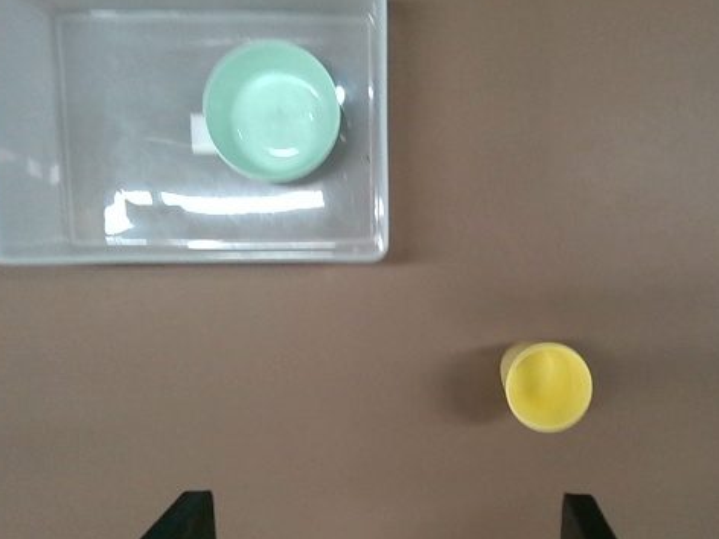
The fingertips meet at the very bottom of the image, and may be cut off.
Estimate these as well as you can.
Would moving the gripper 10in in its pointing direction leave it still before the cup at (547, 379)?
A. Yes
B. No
A.
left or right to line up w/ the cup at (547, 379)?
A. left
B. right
B.
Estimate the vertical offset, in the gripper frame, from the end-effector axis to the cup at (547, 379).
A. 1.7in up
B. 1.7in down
B.
